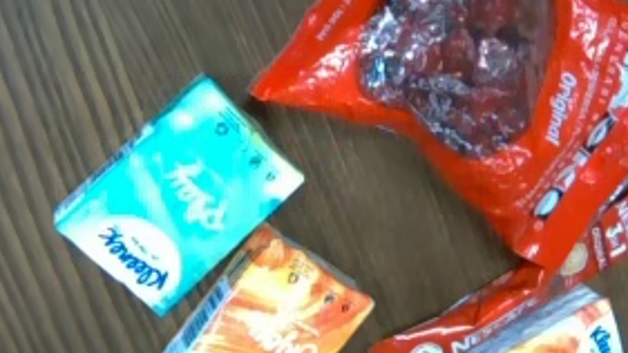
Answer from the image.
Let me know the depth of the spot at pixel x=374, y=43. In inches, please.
9.9 inches
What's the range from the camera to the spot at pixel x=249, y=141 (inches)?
10.1 inches
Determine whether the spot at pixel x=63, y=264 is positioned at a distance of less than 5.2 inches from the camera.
no
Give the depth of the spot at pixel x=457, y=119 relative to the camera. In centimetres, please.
26.4 centimetres
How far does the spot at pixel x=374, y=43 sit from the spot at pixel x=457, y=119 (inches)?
1.7 inches
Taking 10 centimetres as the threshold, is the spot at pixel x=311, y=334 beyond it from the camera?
yes
